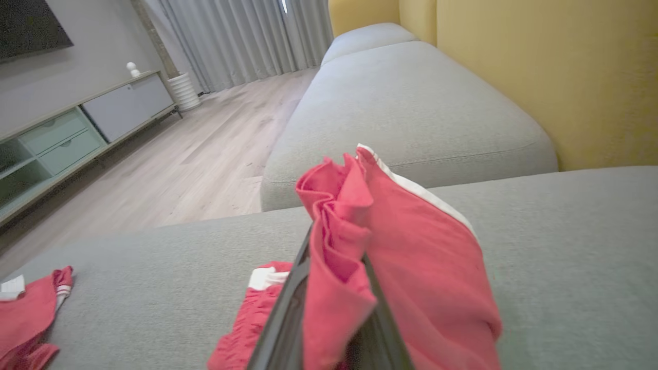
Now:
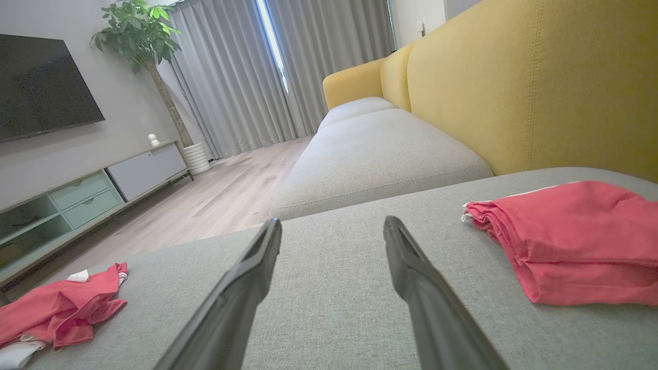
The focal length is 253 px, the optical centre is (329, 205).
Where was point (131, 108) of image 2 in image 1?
[103, 30]
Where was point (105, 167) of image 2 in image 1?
[79, 104]
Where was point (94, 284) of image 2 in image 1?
[27, 305]
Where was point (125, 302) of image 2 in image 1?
[57, 350]
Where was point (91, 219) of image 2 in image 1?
[72, 163]
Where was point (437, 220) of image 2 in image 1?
[520, 268]
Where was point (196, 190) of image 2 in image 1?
[185, 130]
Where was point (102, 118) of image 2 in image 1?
[70, 43]
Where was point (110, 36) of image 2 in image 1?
out of view
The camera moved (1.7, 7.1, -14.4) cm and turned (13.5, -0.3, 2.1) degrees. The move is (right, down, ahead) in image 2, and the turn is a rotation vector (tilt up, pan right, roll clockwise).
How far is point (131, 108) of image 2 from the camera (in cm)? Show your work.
In image 1: (103, 30)
Lens distortion: too large to triangulate
Depth: about 272.1 cm
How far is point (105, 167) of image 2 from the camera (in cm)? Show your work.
In image 1: (79, 104)
Lens distortion: too large to triangulate
Depth: about 196.4 cm
